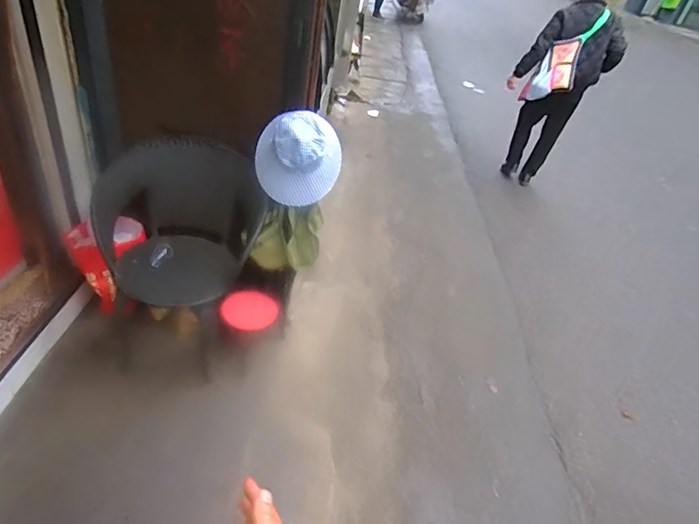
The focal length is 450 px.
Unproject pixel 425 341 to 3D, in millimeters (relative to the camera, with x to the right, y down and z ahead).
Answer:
(322, 358, 2069)

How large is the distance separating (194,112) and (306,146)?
0.542m

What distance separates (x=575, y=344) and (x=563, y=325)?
0.131 meters

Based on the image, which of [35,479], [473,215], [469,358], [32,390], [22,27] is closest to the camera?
[35,479]

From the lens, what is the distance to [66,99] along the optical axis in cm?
147.4

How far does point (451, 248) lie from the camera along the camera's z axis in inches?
98.60

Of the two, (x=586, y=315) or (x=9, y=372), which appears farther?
(x=586, y=315)

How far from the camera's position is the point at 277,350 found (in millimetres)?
1805

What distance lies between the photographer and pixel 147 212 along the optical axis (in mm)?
1617

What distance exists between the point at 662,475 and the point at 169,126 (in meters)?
2.101

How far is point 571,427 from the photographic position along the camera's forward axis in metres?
1.868

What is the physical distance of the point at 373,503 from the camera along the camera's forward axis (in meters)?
1.486

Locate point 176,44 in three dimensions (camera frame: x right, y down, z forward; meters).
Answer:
(-0.575, -0.713, 1.448)

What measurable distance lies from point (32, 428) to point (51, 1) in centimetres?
127.4

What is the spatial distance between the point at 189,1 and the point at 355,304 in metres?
1.416

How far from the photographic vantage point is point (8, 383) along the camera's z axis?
1.281 meters

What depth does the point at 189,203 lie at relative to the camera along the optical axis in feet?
5.469

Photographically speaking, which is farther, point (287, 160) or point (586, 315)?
point (586, 315)

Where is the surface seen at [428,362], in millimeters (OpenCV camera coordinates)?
(323, 434, 1995)

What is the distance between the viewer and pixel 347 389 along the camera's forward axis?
5.870 ft

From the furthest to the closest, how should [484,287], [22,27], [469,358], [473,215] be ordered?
[473,215], [484,287], [469,358], [22,27]

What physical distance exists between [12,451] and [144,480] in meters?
0.376
